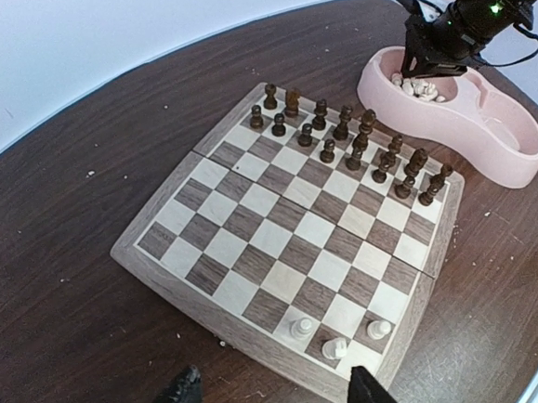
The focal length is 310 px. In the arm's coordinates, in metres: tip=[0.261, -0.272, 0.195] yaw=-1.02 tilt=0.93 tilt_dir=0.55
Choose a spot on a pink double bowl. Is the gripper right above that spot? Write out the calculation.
Pink double bowl: pixel (479, 122)
Going straight down, the gripper lands at: (274, 380)
Error right in the picture ≈ 0.270 m
Error up in the picture ≈ 0.277 m
Picture right, in the arm's axes = (cos(yaw), sin(yaw)) = (cos(-1.02), sin(-1.02)) = (0.523, -0.852)
Picture up, in the arm's axes = (-sin(yaw), cos(yaw)) = (0.852, 0.523)
Move = error right · picture right + error up · picture up = 0.270 · (0.523, -0.852) + 0.277 · (0.852, 0.523) = (0.377, -0.085) m
Target = tip + move = (0.261, -0.272) + (0.377, -0.085) = (0.638, -0.357) m
Distance to move = √(0.377² + (-0.085)²) = 0.386 m
Lined up (within 0.02 m)? 0.386 ≥ 0.02, so no
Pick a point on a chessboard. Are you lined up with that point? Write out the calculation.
Chessboard: pixel (260, 238)
Going straight down, the gripper lands at: (274, 380)
Error right in the picture ≈ -0.013 m
Error up in the picture ≈ 0.126 m
Picture right, in the arm's axes = (cos(yaw), sin(yaw)) = (cos(-1.02), sin(-1.02)) = (0.523, -0.852)
Picture up, in the arm's axes = (-sin(yaw), cos(yaw)) = (0.852, 0.523)
Move = error right · picture right + error up · picture up = -0.013 · (0.523, -0.852) + 0.126 · (0.852, 0.523) = (0.101, 0.077) m
Target = tip + move = (0.261, -0.272) + (0.101, 0.077) = (0.362, -0.195) m
Distance to move = √(0.101² + 0.077²) = 0.127 m
Lined up (within 0.02 m)? 0.127 ≥ 0.02, so no
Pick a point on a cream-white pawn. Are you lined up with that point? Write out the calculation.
Cream-white pawn: pixel (302, 327)
Going straight down, the gripper lands at: (274, 380)
Error right in the picture ≈ 0.023 m
Error up in the picture ≈ 0.042 m
Picture right, in the arm's axes = (cos(yaw), sin(yaw)) = (cos(-1.02), sin(-1.02)) = (0.523, -0.852)
Picture up, in the arm's axes = (-sin(yaw), cos(yaw)) = (0.852, 0.523)
Move = error right · picture right + error up · picture up = 0.023 · (0.523, -0.852) + 0.042 · (0.852, 0.523) = (0.048, 0.002) m
Target = tip + move = (0.261, -0.272) + (0.048, 0.002) = (0.309, -0.270) m
Distance to move = √(0.048² + 0.002²) = 0.048 m
Lined up (within 0.02 m)? 0.048 ≥ 0.02, so no
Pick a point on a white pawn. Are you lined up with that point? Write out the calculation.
White pawn: pixel (378, 329)
Going straight down, the gripper lands at: (274, 380)
Error right in the picture ≈ 0.084 m
Error up in the picture ≈ 0.038 m
Picture right, in the arm's axes = (cos(yaw), sin(yaw)) = (cos(-1.02), sin(-1.02)) = (0.523, -0.852)
Picture up, in the arm's axes = (-sin(yaw), cos(yaw)) = (0.852, 0.523)
Move = error right · picture right + error up · picture up = 0.084 · (0.523, -0.852) + 0.038 · (0.852, 0.523) = (0.076, -0.052) m
Target = tip + move = (0.261, -0.272) + (0.076, -0.052) = (0.337, -0.324) m
Distance to move = √(0.076² + (-0.052)²) = 0.092 m
Lined up (within 0.02 m)? 0.092 ≥ 0.02, so no
